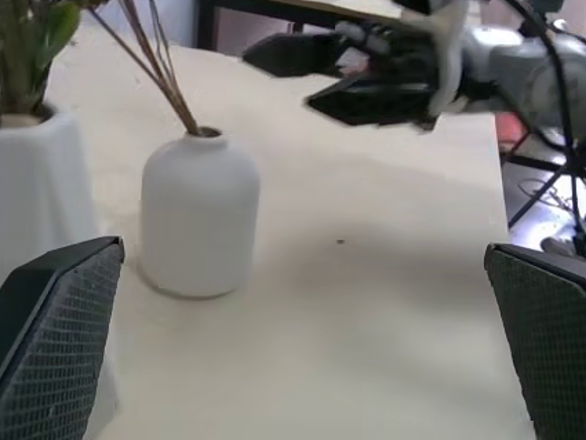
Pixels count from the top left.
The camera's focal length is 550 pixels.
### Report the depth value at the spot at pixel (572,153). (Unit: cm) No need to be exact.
38 cm.

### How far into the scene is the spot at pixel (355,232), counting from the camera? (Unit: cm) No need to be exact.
43 cm.

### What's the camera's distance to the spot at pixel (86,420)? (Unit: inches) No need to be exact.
3 in.

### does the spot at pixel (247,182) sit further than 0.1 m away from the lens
Yes.

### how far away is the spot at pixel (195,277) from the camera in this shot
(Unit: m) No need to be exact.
0.33 m.

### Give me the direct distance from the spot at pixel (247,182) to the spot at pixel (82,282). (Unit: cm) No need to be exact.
24 cm.

